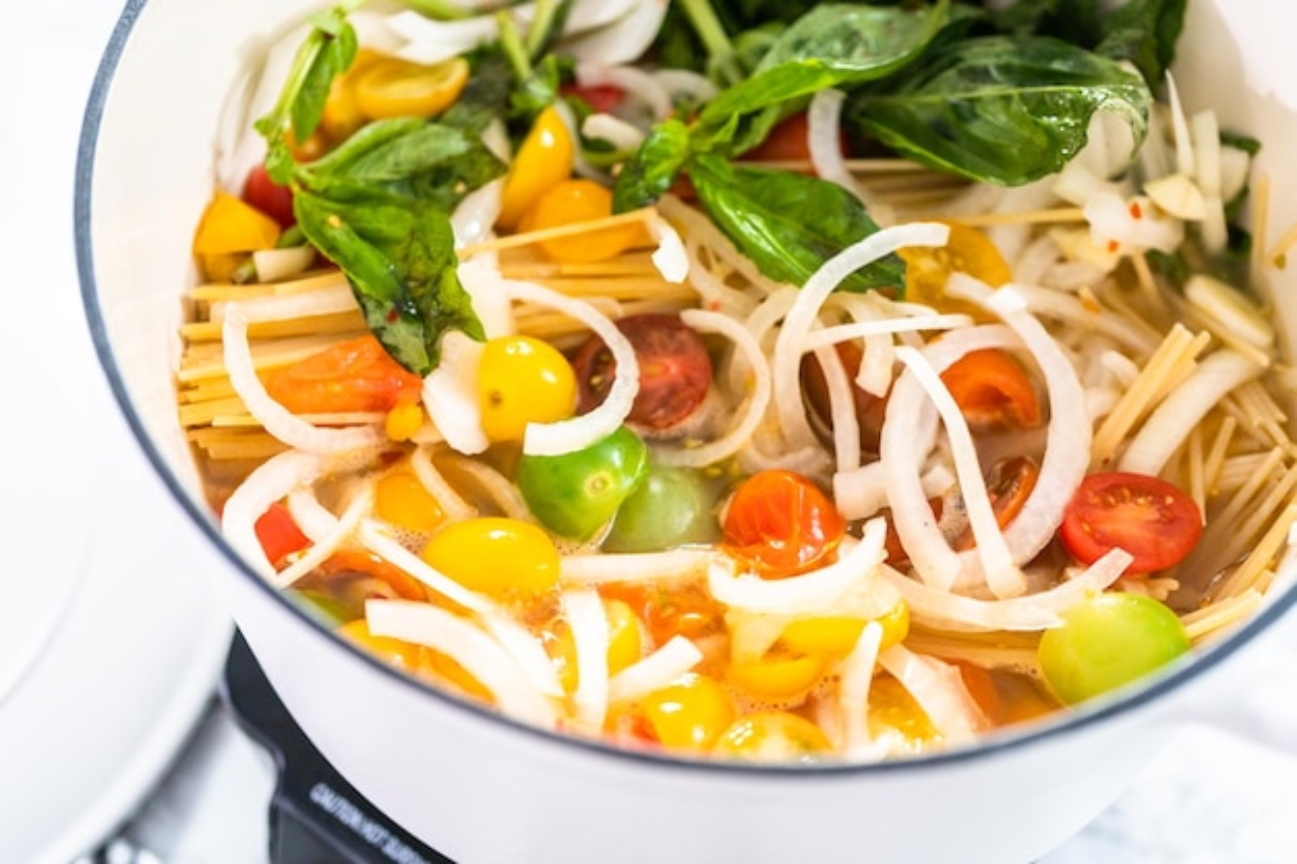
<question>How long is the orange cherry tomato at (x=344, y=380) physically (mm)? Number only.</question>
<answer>33</answer>
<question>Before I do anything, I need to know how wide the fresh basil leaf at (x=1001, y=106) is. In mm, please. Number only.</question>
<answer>34</answer>
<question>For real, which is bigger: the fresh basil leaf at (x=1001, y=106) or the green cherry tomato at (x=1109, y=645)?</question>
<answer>fresh basil leaf</answer>
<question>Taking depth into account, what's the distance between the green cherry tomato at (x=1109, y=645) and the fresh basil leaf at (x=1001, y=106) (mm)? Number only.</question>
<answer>132</answer>
